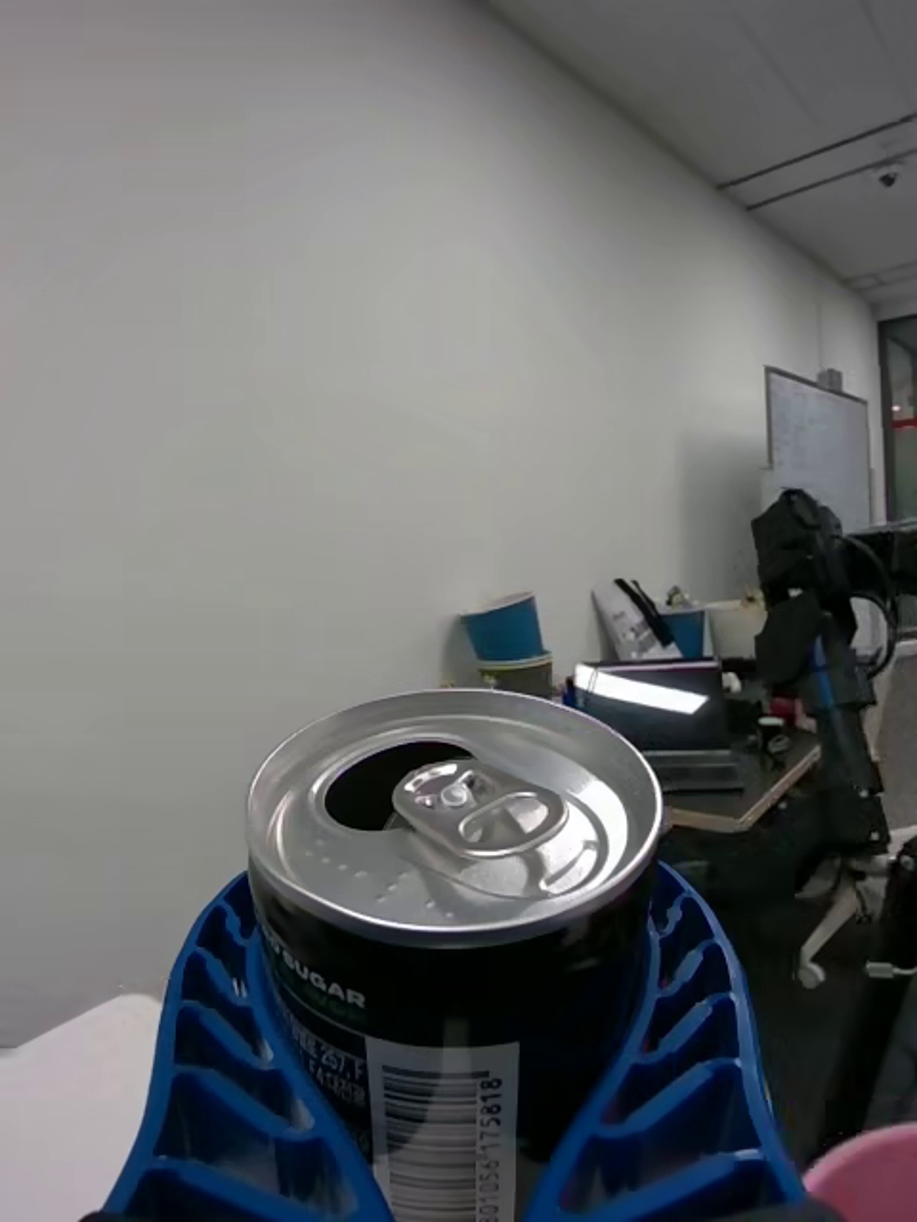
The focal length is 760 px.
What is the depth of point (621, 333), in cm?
267.4
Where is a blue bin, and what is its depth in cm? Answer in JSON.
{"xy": [507, 631], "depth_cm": 192.6}
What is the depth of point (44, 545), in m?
1.24
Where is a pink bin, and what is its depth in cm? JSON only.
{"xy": [879, 1173], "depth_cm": 26.6}
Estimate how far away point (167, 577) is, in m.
1.40
